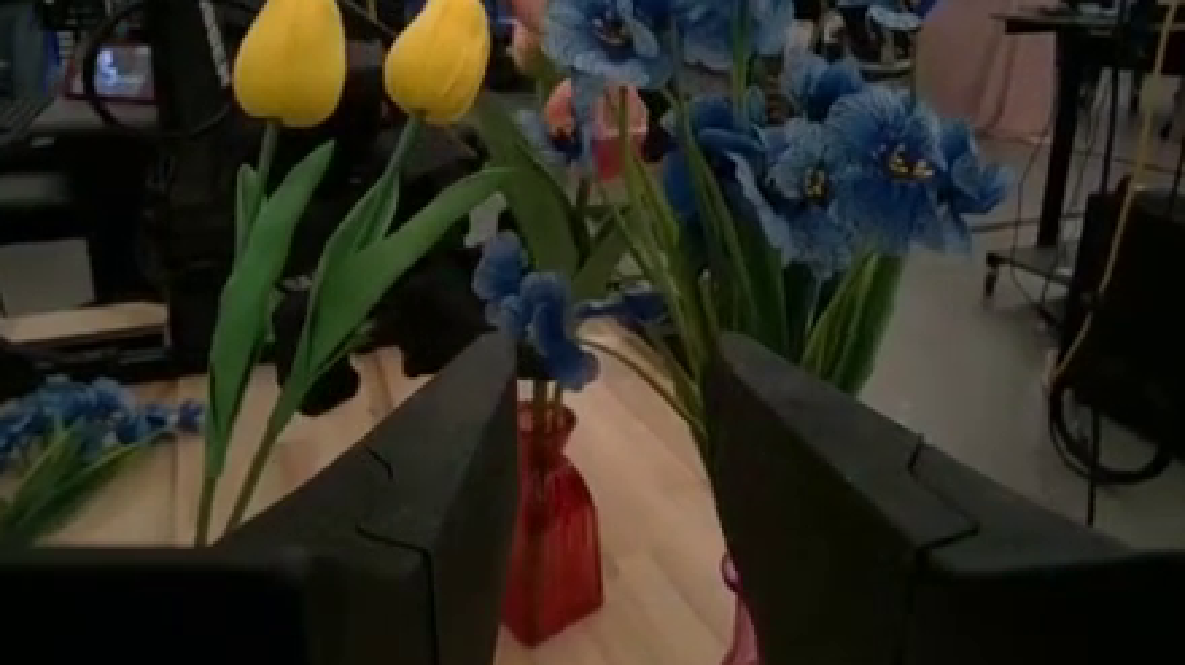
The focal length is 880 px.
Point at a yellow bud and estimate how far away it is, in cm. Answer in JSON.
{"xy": [292, 63], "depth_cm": 26.7}
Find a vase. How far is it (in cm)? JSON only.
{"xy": [556, 590], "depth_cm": 43.2}
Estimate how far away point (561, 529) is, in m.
0.429
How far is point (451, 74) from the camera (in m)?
0.299
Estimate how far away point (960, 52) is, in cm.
507.4
